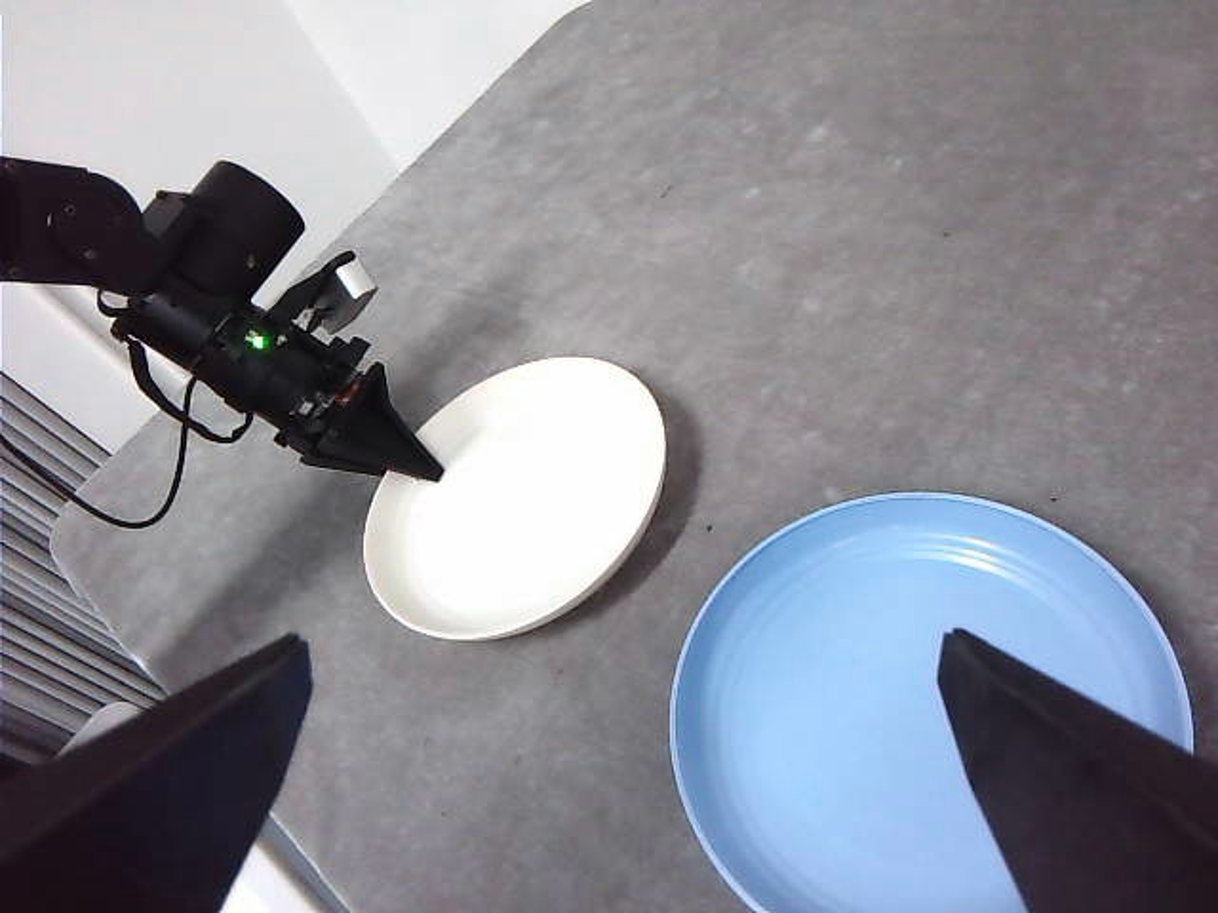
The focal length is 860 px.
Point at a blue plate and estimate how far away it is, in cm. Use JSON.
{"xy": [823, 784], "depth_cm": 35.6}
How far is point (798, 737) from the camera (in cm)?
37.0
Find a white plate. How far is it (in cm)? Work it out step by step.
Pixel: (480, 552)
Opposite edges: (397, 620), (637, 380)
Size in the image = √((637 − 397)² + (620 − 380)²) = 339 px
Actual size ≈ 19.1 cm
Depth = focal length × actual size ÷ size in the image = 860 × 19.1 ÷ 339 = 48.5 cm
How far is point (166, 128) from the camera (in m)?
1.228
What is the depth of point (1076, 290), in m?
0.458
